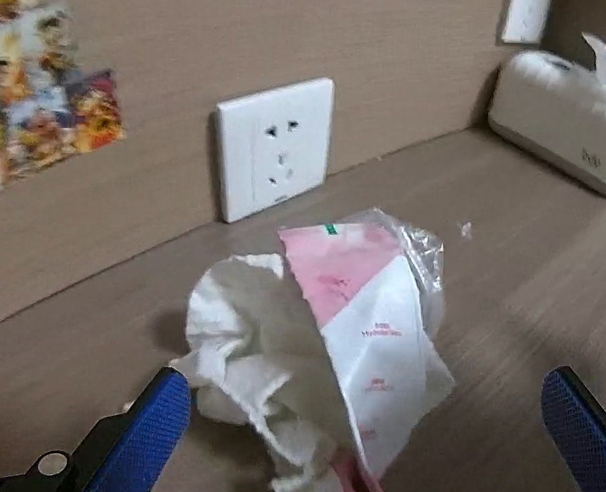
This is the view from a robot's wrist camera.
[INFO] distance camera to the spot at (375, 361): 14.9 centimetres
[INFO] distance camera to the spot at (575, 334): 22.6 centimetres
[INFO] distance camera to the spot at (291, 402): 16.1 centimetres
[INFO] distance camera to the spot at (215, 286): 18.7 centimetres
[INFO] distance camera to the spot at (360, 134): 33.7 centimetres
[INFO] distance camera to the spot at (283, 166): 29.5 centimetres
